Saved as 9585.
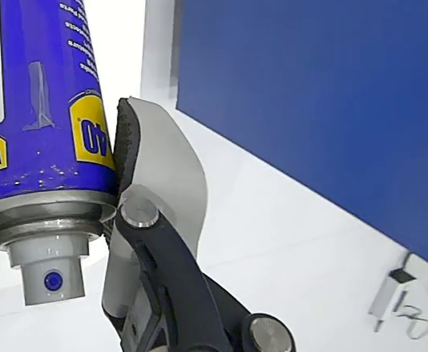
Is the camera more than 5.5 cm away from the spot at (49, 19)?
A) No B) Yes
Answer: B
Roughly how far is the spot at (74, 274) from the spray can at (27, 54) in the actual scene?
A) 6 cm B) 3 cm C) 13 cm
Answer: A
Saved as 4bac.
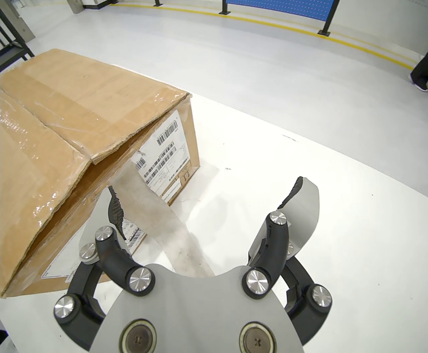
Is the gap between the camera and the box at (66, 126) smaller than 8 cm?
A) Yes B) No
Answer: B
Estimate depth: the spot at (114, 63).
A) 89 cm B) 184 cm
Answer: B
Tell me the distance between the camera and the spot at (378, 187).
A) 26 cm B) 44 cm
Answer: A
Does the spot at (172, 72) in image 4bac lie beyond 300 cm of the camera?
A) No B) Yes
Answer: A
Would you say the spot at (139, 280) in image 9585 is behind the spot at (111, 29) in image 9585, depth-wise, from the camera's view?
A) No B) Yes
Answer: A
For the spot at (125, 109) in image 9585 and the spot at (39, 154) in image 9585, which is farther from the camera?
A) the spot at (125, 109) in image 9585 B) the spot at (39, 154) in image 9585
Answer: A
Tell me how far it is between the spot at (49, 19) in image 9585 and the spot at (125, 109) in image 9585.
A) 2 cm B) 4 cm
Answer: B
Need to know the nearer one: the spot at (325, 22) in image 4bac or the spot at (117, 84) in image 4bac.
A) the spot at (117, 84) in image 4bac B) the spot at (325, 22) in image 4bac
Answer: A
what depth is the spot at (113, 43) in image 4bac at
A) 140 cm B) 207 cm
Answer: B
